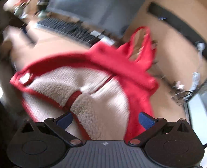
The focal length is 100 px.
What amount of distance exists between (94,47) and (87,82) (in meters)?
0.167

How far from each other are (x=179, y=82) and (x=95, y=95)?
0.517 meters

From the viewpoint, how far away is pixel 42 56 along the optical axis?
29.1 cm

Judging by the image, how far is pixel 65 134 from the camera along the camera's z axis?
6.4cm

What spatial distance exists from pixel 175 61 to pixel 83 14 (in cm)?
58.8

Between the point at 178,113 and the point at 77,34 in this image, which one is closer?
the point at 178,113

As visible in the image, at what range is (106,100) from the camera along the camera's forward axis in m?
0.248

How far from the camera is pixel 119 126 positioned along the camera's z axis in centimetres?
20.7

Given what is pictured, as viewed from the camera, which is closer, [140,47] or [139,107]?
[139,107]

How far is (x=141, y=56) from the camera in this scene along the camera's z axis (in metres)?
0.412

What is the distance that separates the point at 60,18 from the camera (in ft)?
2.141

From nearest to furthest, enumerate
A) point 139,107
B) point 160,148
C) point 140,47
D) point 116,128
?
point 160,148 < point 116,128 < point 139,107 < point 140,47

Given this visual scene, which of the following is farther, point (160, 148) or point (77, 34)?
point (77, 34)

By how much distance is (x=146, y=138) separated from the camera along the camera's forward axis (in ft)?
0.189

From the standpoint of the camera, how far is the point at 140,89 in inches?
12.11

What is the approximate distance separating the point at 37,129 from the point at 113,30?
52.6 centimetres

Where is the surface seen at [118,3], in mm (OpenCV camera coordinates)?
(74, -414, 404)

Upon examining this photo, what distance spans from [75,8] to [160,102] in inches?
26.67

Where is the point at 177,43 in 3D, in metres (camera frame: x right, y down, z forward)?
(0.400, -0.226, 0.426)

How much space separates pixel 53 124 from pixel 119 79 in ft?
0.872

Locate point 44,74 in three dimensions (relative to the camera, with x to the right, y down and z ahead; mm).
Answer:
(-147, -26, 229)

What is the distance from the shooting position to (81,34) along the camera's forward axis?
46.9 cm

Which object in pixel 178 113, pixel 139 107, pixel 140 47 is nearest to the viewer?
pixel 139 107
